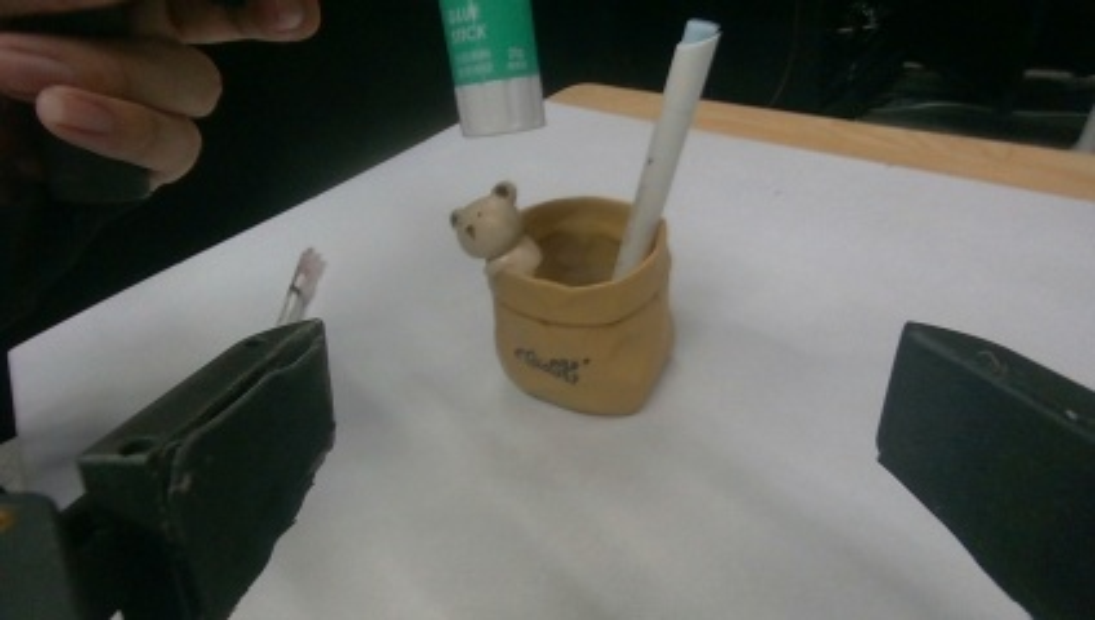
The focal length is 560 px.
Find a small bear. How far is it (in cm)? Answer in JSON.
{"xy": [489, 226], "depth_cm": 21.5}
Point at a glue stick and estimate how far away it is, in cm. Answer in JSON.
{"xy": [507, 104], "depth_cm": 15.2}
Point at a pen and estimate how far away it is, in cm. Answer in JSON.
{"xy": [685, 81], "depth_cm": 19.2}
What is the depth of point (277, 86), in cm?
102.4
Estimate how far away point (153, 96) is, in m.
0.149
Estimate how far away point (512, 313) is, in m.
0.237
